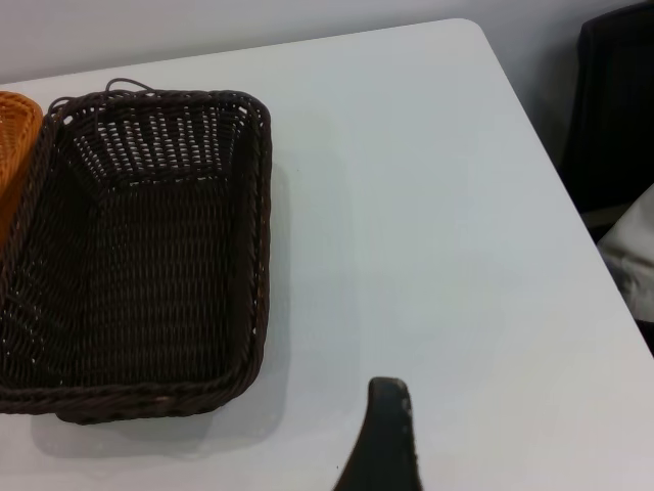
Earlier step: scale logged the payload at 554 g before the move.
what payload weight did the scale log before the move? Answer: The scale logged 554 g.
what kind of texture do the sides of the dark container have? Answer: They have a woven, wicker-like texture.
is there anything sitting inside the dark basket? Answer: No, it's empty.
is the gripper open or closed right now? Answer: I can't tell, since only one dark finger-like shape shows at the bottom edge.
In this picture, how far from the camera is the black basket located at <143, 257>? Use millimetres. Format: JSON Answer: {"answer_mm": 581}
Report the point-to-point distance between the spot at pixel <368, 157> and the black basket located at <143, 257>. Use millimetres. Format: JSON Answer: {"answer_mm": 247}
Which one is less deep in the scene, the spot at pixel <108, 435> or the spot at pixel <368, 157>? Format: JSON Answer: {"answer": "spot at pixel <108, 435>"}
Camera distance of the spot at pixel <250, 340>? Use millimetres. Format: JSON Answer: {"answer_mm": 434}
